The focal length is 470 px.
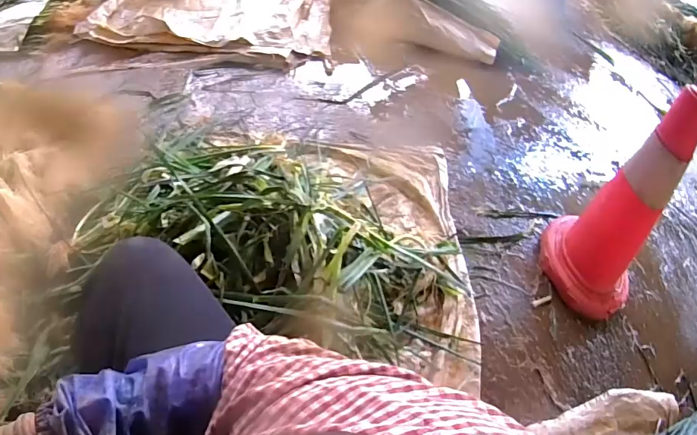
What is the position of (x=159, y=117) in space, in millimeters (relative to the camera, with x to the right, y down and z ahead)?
(-534, -303, 1256)

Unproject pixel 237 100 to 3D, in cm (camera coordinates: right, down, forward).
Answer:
(-32.5, -36.2, 137.2)

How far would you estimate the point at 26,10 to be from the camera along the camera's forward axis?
4.803 feet

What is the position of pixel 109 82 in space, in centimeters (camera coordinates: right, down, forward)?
(-74.5, -46.0, 132.3)

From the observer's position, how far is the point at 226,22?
62.90 inches

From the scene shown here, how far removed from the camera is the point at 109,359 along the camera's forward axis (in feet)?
1.415

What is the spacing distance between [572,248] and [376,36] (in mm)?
1028

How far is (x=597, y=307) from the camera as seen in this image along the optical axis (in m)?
1.090

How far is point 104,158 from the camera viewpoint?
1.057 metres

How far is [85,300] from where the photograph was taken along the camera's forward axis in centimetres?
47.7

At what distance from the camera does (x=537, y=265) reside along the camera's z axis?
1156 mm

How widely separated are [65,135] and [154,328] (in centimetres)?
81.4

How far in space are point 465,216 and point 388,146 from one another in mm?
293

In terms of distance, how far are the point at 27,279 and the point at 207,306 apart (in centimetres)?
49.0

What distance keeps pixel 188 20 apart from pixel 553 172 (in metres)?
1.390

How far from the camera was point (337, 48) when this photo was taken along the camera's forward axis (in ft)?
5.430

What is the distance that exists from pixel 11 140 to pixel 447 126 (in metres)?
1.233

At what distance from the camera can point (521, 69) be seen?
177.1 centimetres
